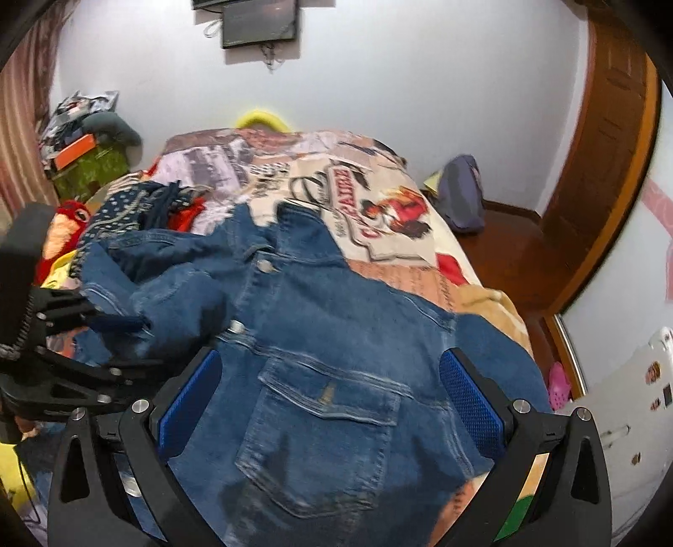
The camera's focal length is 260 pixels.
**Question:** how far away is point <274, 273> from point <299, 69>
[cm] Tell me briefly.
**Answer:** Estimated: 127.9 cm.

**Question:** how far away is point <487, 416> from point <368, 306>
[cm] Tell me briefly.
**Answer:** Estimated: 24.8 cm.

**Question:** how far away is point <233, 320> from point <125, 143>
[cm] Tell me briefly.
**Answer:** Estimated: 174.1 cm.

